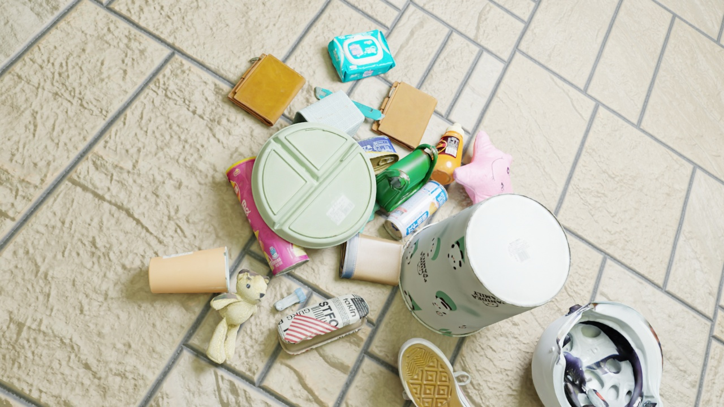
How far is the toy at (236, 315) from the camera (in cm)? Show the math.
Endpoints: (254, 272), (209, 359)
True span ≈ 16.1 cm
Span in pixels = sqrt((254 - 209)^2 + (359 - 272)^2) = 98 px
Focal length ≈ 520 px
Depth = focal length * true span / span in pixels = 520 * 16.1 / 98 = 85.4 cm
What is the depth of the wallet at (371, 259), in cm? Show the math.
Endpoints: (341, 254), (401, 263)
True span ≈ 11.4 cm
Span in pixels = sqrt((401 - 341)^2 + (263 - 254)^2) = 61 px
Depth = focal length * true span / span in pixels = 520 * 11.4 / 61 = 97.2 cm
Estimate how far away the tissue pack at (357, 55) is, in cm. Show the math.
Endpoints: (332, 62), (389, 48)
True span ≈ 12.5 cm
Span in pixels = sqrt((389 - 332)^2 + (62 - 48)^2) = 59 px
Depth = focal length * true span / span in pixels = 520 * 12.5 / 59 = 110.2 cm
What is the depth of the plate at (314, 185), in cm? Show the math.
Endpoints: (313, 122), (313, 248)
True span ≈ 22.2 cm
Span in pixels = 248 - 122 = 126 px
Depth = focal length * true span / span in pixels = 520 * 22.2 / 126 = 91.6 cm
